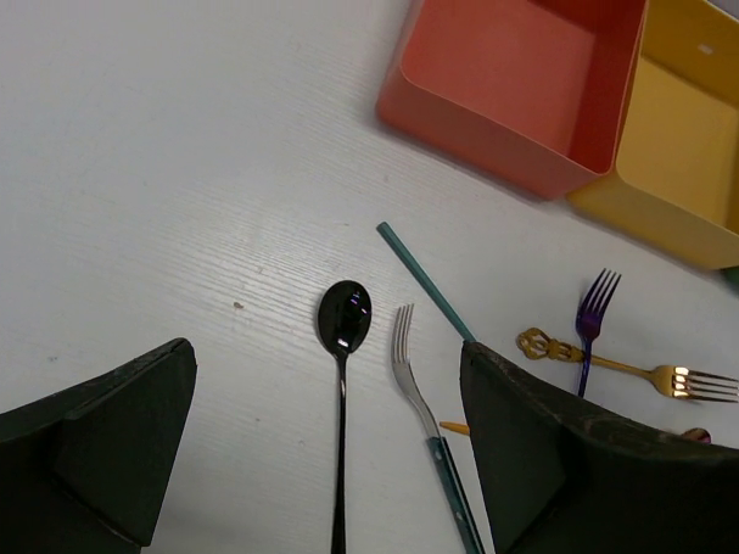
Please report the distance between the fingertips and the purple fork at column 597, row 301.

0.343 m.

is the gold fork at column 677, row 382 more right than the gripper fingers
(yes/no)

Yes.

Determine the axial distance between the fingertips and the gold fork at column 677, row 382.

0.124 m.

